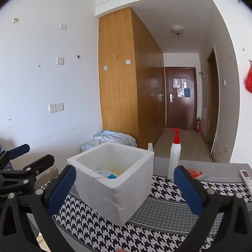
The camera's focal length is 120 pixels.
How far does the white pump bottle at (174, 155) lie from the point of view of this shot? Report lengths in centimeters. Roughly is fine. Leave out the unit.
39
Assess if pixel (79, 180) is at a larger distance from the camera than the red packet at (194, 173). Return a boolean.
False
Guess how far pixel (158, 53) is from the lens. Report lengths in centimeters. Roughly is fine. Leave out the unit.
269
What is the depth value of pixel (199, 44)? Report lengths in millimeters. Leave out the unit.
2138
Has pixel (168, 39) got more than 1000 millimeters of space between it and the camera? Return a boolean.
True
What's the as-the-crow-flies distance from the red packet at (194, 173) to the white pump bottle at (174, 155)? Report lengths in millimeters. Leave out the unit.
129
